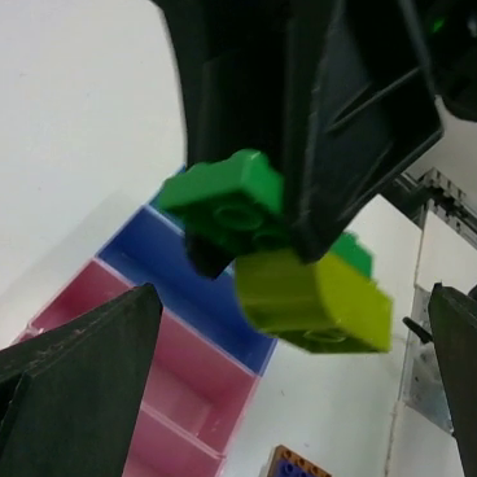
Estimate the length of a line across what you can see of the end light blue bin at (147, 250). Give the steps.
Real size ≈ 17.3 cm
Edge pixels: (122, 229), (273, 343)
Size in the image = √((273 − 122)² + (343 − 229)²) = 189 px
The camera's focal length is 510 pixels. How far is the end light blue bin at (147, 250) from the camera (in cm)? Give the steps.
Depth = focal length × real size ÷ size in the image = 510 × 17.3 ÷ 189 = 46.7 cm
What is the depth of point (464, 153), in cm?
98.6
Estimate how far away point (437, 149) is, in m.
1.00
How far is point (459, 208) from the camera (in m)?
1.00
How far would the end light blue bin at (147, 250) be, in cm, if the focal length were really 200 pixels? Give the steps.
Depth = focal length × real size ÷ size in the image = 200 × 17.3 ÷ 189 = 18.3 cm
